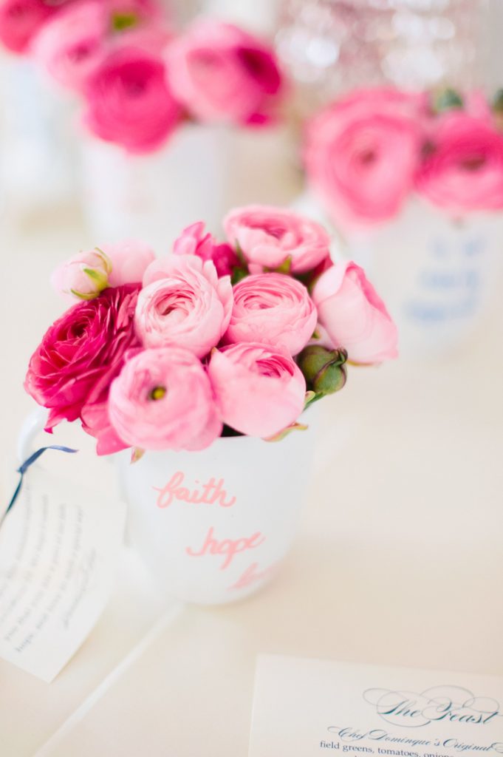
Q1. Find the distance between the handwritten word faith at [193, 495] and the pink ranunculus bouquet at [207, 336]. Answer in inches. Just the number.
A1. 2.8

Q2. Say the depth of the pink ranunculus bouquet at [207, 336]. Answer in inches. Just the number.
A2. 14.9

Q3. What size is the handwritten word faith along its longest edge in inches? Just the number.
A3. 1.3

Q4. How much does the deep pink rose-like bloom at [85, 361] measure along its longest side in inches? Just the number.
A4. 2.2

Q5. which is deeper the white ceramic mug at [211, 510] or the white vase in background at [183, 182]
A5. white vase in background

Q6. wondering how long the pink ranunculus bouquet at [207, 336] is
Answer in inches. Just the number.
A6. 5.3

